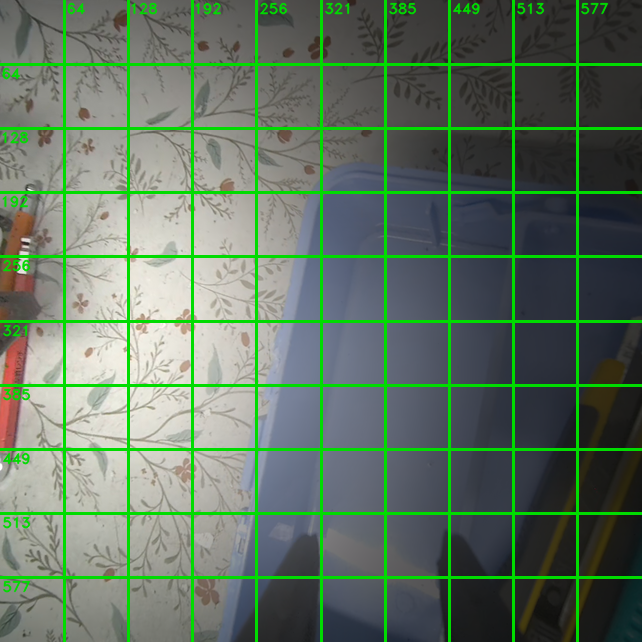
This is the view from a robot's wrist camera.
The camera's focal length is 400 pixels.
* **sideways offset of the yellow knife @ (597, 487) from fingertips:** right 7.9 cm
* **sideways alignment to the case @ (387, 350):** right 0.6 cm
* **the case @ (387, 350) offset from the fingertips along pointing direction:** 15.4 cm
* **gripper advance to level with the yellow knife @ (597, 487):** 4.1 cm
